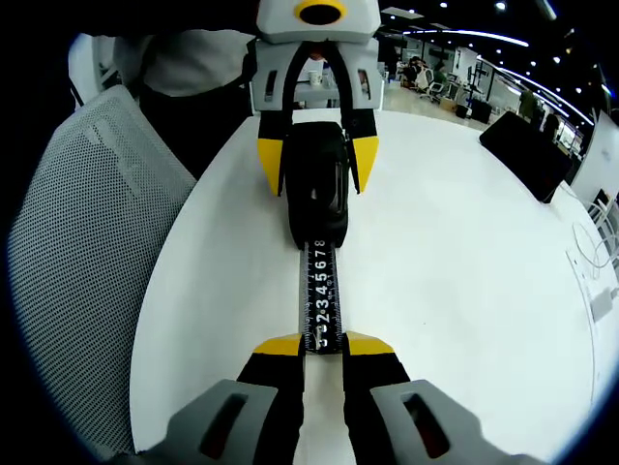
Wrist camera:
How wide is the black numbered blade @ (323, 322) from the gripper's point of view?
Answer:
The black numbered blade @ (323, 322): about 2.3 cm.
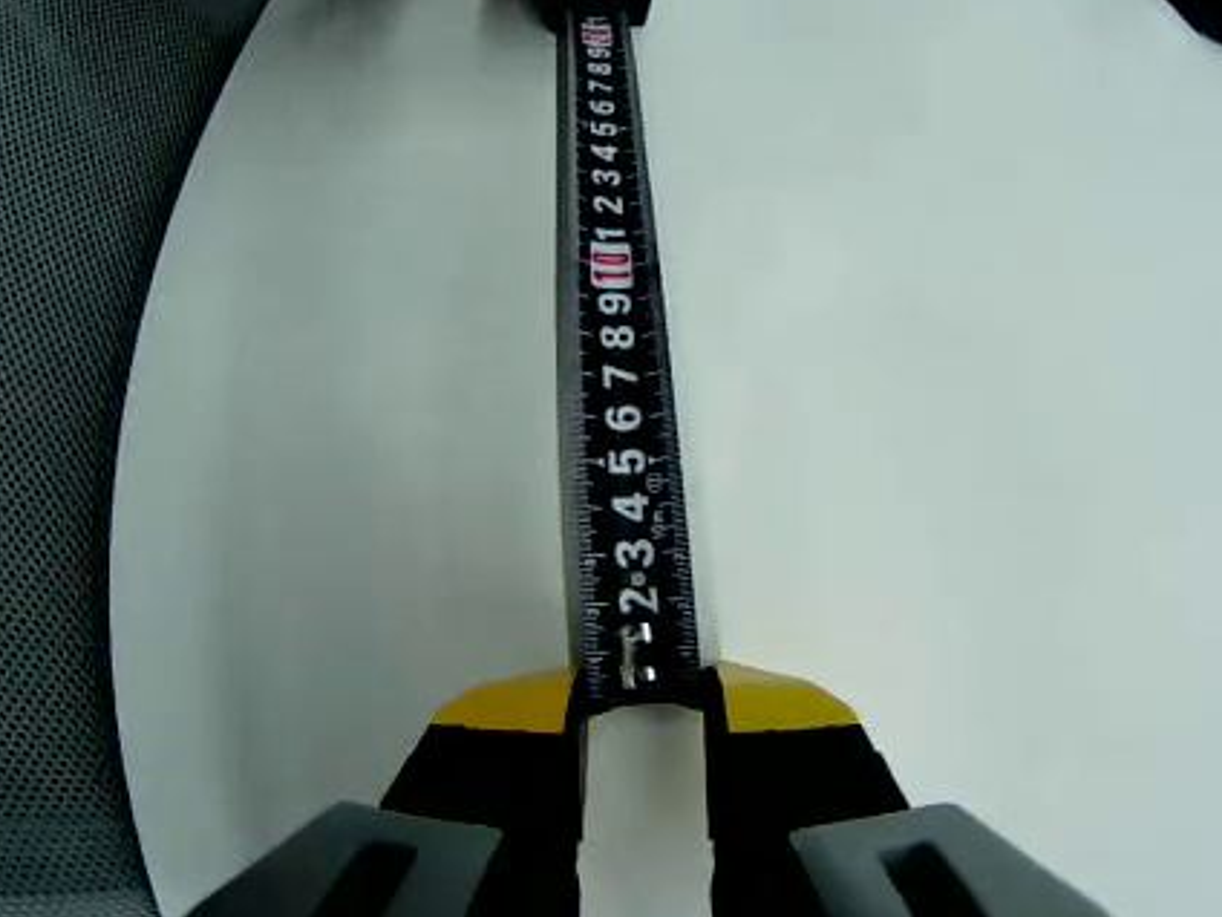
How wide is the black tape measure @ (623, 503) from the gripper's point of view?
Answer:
The black tape measure @ (623, 503): about 2.5 cm.
